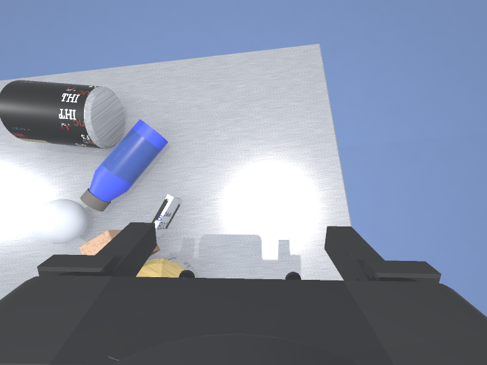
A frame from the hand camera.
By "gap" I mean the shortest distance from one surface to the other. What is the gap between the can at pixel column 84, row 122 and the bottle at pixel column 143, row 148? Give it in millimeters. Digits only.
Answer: 9
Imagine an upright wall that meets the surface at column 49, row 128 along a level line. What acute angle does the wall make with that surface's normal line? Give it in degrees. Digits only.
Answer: 49
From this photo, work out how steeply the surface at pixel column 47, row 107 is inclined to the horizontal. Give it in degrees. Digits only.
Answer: 12
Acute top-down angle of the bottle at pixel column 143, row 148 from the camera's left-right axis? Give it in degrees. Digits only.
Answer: 53
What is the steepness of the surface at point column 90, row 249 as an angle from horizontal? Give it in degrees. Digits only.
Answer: 0
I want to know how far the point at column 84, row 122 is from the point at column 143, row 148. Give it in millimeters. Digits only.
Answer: 65
